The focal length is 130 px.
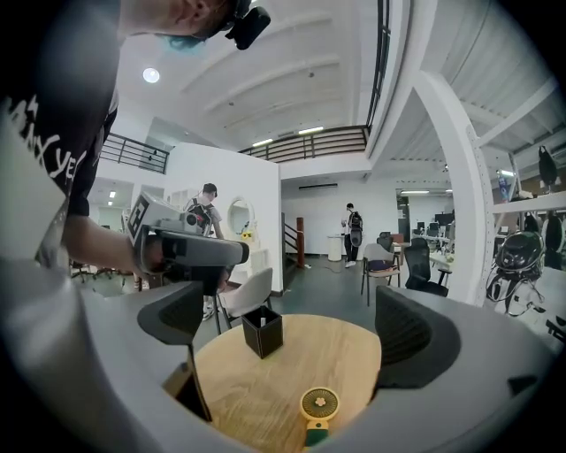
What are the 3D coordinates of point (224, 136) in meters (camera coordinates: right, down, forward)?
(-3.084, -4.464, 5.916)

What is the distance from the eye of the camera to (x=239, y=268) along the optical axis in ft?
5.435

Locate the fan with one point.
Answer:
(318,408)

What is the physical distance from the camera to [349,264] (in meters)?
3.150

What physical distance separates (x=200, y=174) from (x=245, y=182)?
142.9 cm

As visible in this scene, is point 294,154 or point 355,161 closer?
point 355,161

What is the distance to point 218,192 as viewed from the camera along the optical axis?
2.433 metres

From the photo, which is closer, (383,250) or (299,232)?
(383,250)

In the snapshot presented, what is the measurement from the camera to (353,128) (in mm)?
2866

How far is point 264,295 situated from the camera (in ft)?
3.222

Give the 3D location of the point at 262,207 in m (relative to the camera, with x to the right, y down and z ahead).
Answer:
(-0.339, -0.245, 2.065)

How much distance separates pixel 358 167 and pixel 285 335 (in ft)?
11.251

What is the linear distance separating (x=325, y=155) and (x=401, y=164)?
6.408 ft

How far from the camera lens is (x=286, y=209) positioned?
15.450ft

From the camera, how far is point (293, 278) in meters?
2.698

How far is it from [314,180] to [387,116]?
2971 mm

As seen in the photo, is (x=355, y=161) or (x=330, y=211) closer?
(x=355, y=161)

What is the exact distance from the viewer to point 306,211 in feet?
14.583
